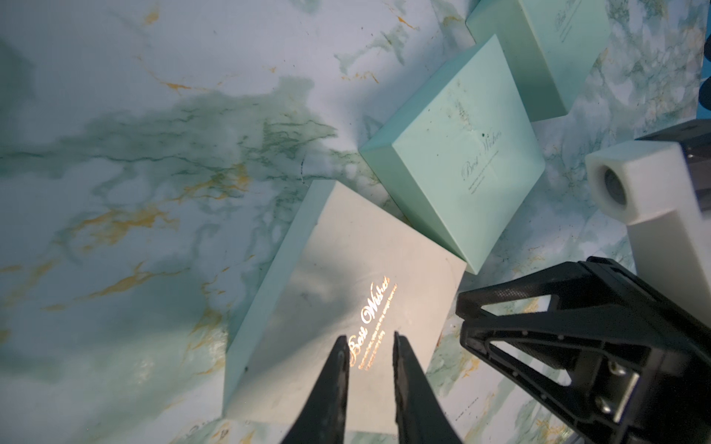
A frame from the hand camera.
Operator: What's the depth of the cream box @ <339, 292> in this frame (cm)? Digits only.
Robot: 10.8
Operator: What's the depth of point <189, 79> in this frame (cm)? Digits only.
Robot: 10.5
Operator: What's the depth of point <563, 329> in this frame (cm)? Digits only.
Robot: 12.4
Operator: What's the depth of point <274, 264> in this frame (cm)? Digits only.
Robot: 12.1
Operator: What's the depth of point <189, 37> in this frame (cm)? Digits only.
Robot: 10.5
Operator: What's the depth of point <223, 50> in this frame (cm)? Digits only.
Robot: 11.0
